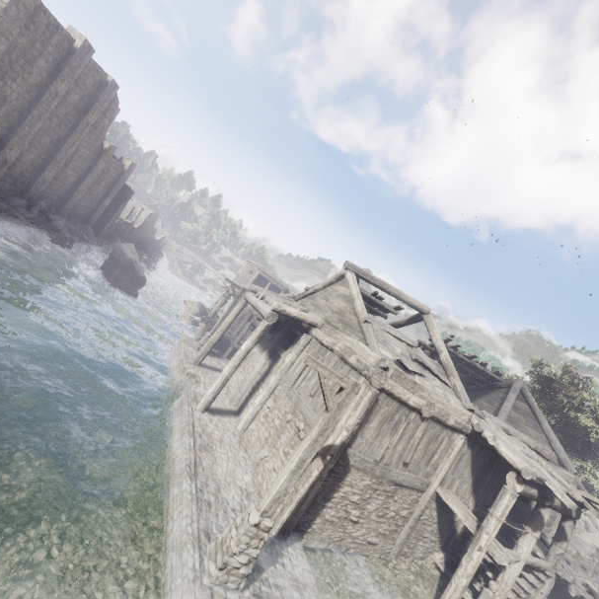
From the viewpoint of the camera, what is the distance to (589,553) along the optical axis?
30.3 m

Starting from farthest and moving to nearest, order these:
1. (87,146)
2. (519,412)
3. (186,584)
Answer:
(87,146) > (519,412) > (186,584)

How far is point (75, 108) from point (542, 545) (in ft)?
130

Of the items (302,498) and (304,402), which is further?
(304,402)

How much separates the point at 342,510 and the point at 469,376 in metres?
13.8

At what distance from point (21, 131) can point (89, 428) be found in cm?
2359

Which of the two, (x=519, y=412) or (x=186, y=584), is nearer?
(x=186, y=584)

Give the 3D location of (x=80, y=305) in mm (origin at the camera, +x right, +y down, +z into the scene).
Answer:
(-12994, 366, 18861)

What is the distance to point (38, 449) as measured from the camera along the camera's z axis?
812 centimetres

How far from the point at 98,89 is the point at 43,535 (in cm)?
3156

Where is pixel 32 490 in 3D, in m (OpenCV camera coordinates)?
(-5.91, 4.24, 7.03)

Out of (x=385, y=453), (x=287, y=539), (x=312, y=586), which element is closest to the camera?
(x=312, y=586)

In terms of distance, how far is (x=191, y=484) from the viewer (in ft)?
28.4

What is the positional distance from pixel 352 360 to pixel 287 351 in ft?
15.0

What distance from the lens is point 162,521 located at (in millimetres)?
8228

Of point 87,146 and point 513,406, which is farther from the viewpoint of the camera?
point 87,146

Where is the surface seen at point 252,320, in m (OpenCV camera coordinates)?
(-3.71, 1.65, 24.87)

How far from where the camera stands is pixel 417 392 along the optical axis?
34.2ft

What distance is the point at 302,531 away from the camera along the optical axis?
9.64 meters

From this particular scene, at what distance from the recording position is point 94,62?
2413 centimetres

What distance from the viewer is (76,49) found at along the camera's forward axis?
2189 cm

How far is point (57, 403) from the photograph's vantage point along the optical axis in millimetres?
10113

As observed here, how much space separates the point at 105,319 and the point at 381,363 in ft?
56.9
